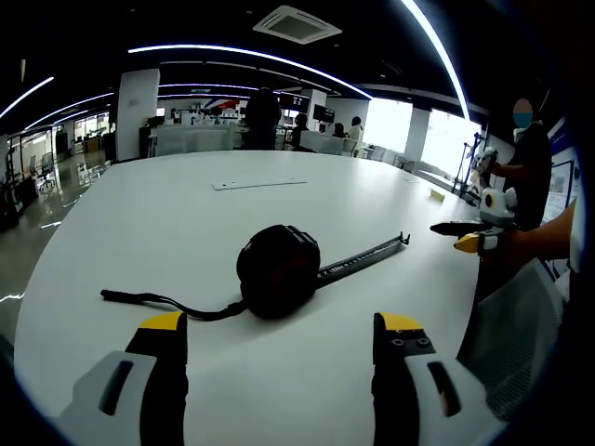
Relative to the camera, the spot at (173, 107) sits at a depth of 4.7 m.
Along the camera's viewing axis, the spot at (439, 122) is 3.6 m out.
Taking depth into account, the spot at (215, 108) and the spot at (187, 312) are 6.8 m apart.
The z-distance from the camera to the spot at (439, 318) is 0.2 m.
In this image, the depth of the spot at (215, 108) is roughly 5.2 m.
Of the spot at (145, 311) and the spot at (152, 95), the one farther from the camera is the spot at (152, 95).
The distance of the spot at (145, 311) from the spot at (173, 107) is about 7.1 m.
